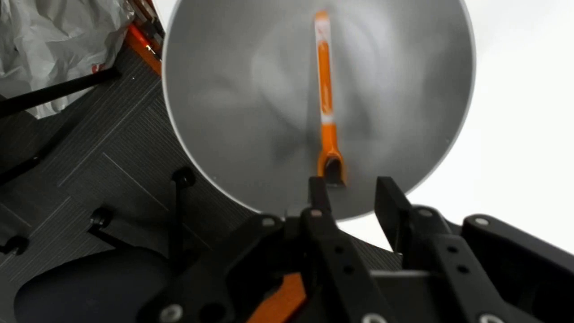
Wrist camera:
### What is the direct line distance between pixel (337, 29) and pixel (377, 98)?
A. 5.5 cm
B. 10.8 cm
A.

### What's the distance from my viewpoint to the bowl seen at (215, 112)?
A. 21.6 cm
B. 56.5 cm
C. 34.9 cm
A.

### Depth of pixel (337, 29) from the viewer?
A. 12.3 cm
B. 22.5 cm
B.

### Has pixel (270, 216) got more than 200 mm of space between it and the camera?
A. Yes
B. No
B.

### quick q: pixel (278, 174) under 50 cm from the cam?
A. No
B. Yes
B.

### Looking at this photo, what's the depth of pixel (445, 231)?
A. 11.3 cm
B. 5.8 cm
A.

